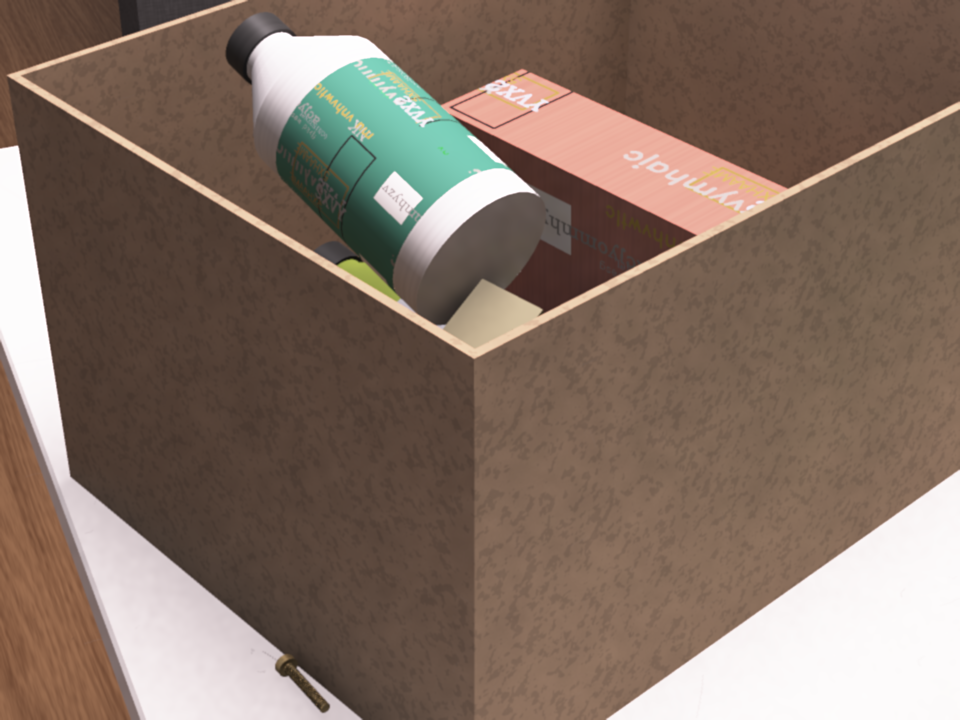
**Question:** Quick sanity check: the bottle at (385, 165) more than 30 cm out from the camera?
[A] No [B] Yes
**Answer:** [B]

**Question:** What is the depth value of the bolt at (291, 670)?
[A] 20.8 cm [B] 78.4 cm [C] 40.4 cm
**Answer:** [B]

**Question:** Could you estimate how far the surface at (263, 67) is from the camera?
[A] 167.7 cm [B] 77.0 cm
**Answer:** [B]

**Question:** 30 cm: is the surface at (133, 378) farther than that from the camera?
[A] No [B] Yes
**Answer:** [B]

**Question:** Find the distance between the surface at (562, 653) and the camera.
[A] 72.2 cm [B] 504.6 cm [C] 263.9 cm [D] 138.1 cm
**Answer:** [A]

